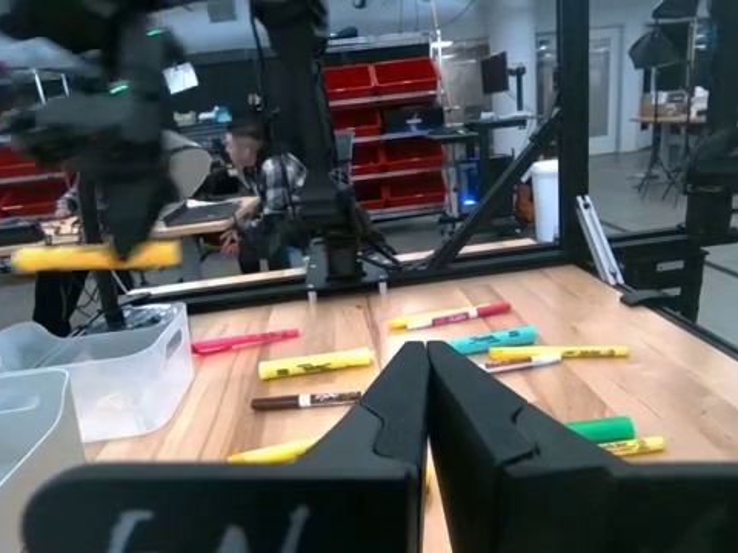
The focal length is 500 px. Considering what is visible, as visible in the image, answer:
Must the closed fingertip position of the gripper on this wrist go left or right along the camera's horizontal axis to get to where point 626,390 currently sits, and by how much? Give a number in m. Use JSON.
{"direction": "right", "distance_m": 0.215}

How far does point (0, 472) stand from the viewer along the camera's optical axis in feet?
1.39

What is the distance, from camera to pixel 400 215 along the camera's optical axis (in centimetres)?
461.8

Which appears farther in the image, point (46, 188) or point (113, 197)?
point (46, 188)

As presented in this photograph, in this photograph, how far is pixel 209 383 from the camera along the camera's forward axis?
538 mm

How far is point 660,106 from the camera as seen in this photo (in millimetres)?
4774

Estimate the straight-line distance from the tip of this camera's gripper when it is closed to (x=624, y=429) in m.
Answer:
0.32

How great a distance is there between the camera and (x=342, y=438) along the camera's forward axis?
6.4 centimetres

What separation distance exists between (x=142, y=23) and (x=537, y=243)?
65.5 centimetres

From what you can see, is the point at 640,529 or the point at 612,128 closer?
the point at 640,529

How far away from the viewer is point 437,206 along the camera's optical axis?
4.63m

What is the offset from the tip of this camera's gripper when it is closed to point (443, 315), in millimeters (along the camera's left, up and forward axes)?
(-80, -29, 513)

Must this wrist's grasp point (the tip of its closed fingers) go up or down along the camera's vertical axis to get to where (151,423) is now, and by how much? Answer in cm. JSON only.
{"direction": "down", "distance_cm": 11.6}

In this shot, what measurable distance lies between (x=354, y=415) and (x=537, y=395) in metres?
0.41

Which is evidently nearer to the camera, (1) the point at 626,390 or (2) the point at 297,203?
(1) the point at 626,390

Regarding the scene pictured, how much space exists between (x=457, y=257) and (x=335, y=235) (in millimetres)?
203

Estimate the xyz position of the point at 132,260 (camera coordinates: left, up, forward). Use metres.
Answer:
(0.187, 0.013, 0.398)

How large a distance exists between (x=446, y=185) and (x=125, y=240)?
14.148 feet

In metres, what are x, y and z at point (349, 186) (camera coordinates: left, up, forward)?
(0.027, 0.127, 0.709)

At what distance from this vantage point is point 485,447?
2.54 inches

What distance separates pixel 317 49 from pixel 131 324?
0.43m

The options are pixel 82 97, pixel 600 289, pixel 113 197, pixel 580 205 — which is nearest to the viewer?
pixel 82 97

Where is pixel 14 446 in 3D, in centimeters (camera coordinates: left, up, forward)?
(30.6, -14.7, 43.4)

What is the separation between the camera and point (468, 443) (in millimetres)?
72

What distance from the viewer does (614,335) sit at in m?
0.53

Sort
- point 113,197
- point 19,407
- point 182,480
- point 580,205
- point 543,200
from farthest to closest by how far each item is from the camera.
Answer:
1. point 543,200
2. point 580,205
3. point 19,407
4. point 113,197
5. point 182,480

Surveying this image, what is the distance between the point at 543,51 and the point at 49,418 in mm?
4874
